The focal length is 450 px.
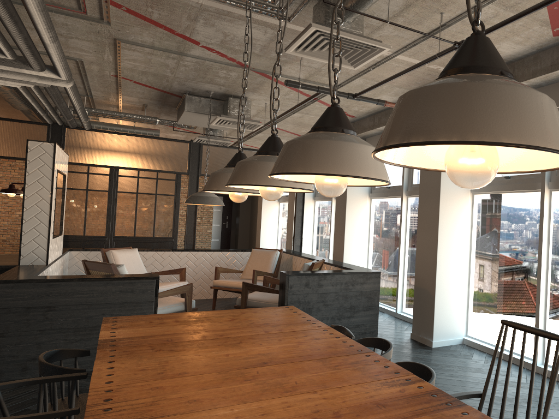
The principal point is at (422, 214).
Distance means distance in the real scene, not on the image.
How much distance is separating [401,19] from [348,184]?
2628 mm

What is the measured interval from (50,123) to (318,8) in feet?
20.4

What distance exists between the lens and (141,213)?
867 centimetres

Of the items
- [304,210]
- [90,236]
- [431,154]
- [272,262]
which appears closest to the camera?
[431,154]

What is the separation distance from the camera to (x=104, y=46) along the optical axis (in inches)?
183

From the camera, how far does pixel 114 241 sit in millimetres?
8424

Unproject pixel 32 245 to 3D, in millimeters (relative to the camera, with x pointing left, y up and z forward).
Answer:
(4024, -326, 4674)

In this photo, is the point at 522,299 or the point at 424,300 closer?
the point at 522,299

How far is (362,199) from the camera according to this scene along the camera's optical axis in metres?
7.86

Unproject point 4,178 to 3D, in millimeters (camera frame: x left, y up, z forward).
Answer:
(9557, 820, 10358)

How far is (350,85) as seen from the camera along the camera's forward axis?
5.60m

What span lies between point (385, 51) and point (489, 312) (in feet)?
10.6

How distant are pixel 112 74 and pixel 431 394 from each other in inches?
235

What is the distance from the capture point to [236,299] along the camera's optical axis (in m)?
7.76

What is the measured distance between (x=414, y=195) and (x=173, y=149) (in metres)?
4.56

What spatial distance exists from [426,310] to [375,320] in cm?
64

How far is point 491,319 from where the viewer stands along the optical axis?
5285mm

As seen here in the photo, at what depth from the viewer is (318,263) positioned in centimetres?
576

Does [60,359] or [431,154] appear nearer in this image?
[431,154]

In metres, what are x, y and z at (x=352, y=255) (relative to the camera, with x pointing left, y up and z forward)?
(1.21, -0.71, 7.77)

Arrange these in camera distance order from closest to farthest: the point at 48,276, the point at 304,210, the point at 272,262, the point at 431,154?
the point at 431,154
the point at 48,276
the point at 272,262
the point at 304,210

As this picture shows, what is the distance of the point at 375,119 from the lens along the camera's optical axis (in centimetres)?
707

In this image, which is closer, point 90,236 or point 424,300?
point 424,300
